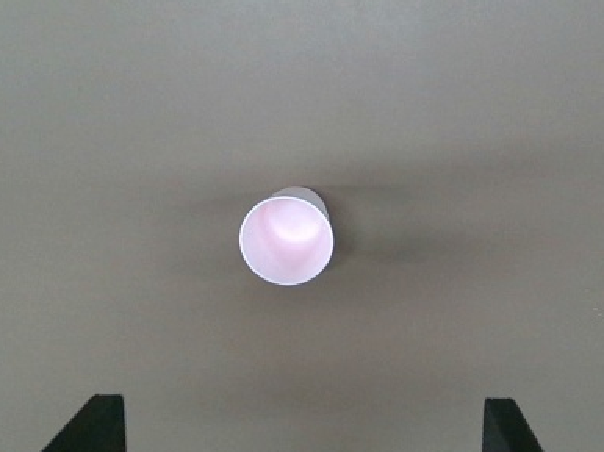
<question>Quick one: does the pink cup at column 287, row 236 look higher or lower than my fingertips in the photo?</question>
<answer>higher</answer>
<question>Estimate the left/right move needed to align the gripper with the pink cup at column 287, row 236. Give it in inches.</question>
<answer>left: 1.7 inches</answer>
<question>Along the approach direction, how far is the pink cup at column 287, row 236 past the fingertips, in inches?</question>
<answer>approx. 15.4 inches</answer>
